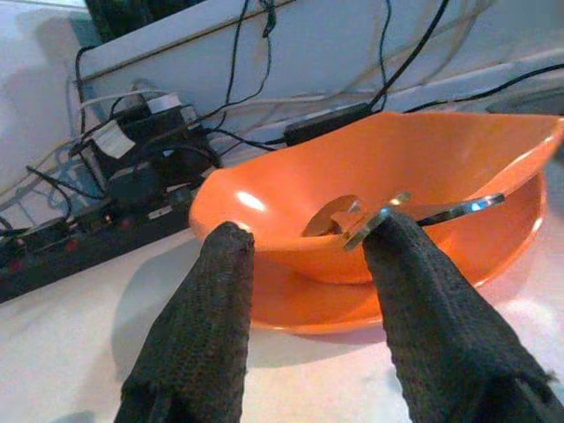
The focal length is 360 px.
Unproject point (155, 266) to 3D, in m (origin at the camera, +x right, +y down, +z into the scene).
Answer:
(-0.116, 0.048, 0.317)

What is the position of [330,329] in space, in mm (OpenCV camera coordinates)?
(21, 51, 156)

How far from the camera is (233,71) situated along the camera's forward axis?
0.557 meters

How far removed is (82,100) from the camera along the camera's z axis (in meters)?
0.581

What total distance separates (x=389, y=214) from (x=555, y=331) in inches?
4.33

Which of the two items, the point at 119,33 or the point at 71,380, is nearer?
the point at 71,380

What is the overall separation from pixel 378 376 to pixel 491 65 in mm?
497

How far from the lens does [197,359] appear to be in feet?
0.190

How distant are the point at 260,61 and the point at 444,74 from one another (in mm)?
271

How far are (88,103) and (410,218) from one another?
0.589 meters

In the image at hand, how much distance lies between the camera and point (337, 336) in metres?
0.175

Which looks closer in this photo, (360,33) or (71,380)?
(71,380)

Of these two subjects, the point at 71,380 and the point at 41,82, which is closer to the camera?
the point at 71,380

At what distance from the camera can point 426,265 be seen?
71 mm

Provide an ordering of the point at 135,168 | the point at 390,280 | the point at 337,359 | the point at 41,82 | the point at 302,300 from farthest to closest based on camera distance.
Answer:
the point at 41,82 → the point at 135,168 → the point at 302,300 → the point at 337,359 → the point at 390,280

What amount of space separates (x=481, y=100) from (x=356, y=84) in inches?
6.75

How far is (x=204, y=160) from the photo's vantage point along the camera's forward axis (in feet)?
1.786

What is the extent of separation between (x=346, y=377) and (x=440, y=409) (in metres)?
0.100

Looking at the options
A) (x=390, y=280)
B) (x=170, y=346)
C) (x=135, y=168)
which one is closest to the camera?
(x=170, y=346)

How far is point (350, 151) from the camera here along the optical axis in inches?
11.11

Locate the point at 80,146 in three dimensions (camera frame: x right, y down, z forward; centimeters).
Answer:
(-28.3, -9.2, 48.5)

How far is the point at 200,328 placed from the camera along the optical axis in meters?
0.062

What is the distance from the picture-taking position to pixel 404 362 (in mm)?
72
